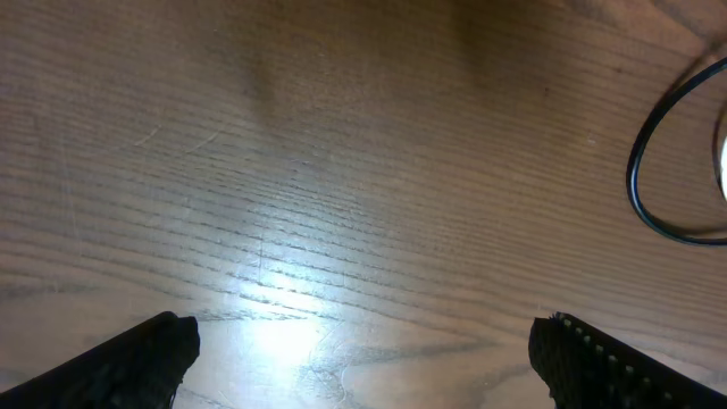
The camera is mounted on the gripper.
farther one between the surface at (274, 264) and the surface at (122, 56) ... surface at (274, 264)
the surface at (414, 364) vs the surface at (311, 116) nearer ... surface at (311, 116)
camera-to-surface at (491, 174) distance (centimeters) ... 18.9
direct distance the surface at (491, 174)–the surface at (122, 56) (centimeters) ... 17.5
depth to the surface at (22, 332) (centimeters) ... 18.2
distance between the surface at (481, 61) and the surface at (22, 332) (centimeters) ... 25.9
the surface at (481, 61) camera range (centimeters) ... 17.0
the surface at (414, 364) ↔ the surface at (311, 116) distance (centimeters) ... 15.5
